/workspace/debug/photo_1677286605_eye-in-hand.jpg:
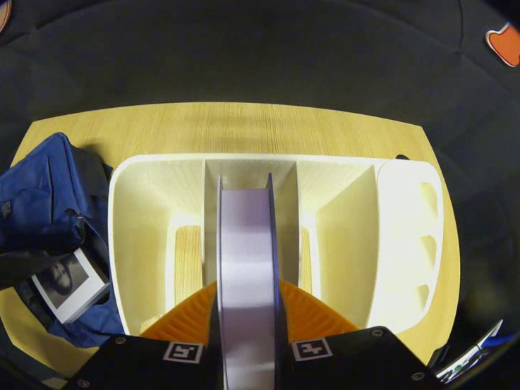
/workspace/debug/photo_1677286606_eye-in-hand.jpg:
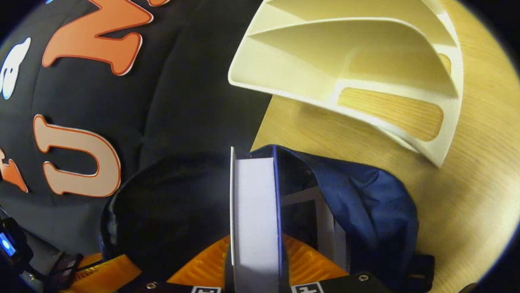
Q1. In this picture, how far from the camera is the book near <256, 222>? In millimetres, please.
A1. 119 millimetres

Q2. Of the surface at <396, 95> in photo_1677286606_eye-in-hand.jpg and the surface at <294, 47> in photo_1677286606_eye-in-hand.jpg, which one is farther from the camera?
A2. The surface at <294, 47> in photo_1677286606_eye-in-hand.jpg

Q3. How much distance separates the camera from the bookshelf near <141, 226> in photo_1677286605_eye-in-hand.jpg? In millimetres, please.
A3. 231 millimetres

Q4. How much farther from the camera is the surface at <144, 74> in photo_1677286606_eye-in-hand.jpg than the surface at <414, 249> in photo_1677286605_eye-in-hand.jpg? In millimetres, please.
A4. 137 millimetres

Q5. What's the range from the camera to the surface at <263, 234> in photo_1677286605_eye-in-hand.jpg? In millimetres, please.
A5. 131 millimetres

